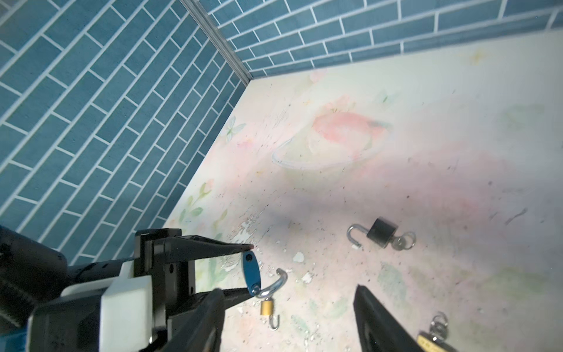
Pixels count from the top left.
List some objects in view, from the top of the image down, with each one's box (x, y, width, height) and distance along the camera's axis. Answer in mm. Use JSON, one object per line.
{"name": "brass padlock", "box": [260, 297, 19, 34], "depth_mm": 330}
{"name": "brass padlock", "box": [417, 312, 40, 40], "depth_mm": 224}

